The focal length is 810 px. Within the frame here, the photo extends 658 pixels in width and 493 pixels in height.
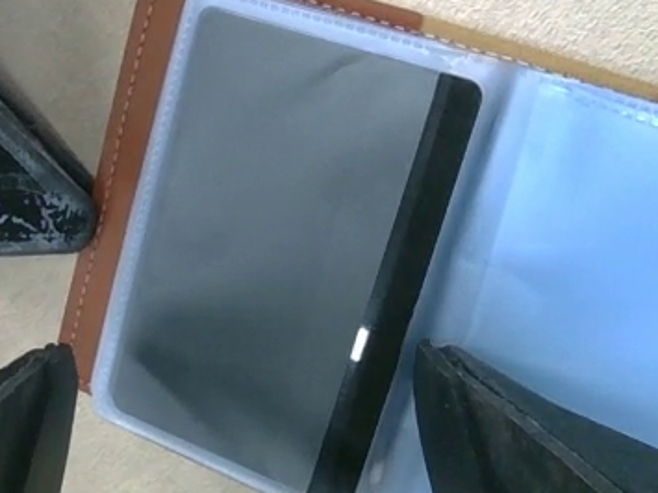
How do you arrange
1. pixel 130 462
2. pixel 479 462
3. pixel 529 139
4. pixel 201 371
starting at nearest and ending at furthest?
pixel 479 462
pixel 529 139
pixel 201 371
pixel 130 462

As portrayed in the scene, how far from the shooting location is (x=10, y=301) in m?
0.197

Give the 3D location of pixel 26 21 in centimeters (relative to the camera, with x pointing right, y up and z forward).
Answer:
(-7.2, 5.3, 18.2)

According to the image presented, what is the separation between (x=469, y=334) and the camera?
14.9 cm

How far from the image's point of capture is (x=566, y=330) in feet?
0.473

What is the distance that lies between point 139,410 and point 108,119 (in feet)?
0.213

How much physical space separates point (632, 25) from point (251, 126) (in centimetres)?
7.0

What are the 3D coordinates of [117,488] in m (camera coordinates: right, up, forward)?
(-0.051, -0.058, 0.195)

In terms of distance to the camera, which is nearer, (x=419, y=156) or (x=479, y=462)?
(x=479, y=462)

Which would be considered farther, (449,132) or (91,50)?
(91,50)

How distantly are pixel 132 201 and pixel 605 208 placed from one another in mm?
98

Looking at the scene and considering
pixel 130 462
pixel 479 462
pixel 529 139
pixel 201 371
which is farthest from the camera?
pixel 130 462

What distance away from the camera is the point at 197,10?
0.151m

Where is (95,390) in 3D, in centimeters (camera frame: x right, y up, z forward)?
(-5.2, -3.2, 17.7)

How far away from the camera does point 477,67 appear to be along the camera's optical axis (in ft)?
0.460

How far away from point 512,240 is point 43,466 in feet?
0.286

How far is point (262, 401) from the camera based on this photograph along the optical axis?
0.530 ft

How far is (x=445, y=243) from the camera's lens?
146 millimetres

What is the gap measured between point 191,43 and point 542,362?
0.286ft

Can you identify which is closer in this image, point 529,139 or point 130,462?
point 529,139

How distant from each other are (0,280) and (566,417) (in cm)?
14.5

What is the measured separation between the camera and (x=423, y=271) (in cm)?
14.8

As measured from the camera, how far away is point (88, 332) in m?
0.190
